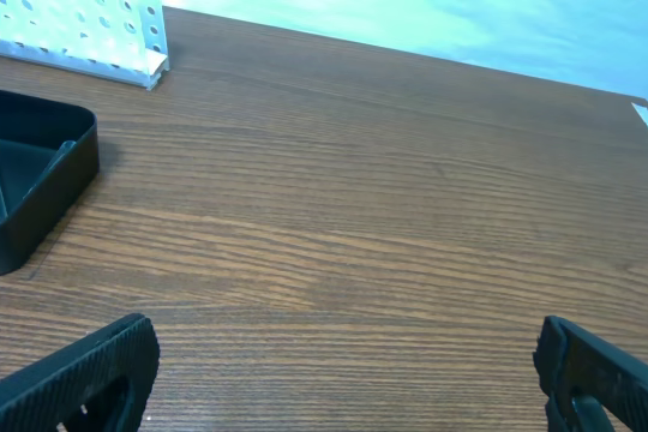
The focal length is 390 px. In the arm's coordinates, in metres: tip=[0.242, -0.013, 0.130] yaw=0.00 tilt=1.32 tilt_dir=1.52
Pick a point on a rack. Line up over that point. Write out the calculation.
Rack: pixel (71, 36)
Where the gripper would land: below the picture
Gap right in the picture ≈ -0.265 m
Gap up in the picture ≈ 0.345 m
Picture right, in the arm's axes = (cos(yaw), sin(yaw)) = (cos(0.00), sin(0.00)) = (1.000, 0.000)
Picture up, in the arm's axes = (-sin(yaw), cos(yaw)) = (0.000, 1.000)
Move = gap right * picture right + gap up * picture up = -0.265 * (1.000, 0.000) + 0.345 * (0.000, 1.000) = (-0.265, 0.345) m
New position = tip + move = (0.242, -0.013) + (-0.265, 0.345) = (-0.023, 0.332) m
Length of the move = sqrt((-0.265)^2 + 0.345^2) = 0.435 m
Lined up before the move (within 0.02 m)? 0.435 >= 0.02, so no
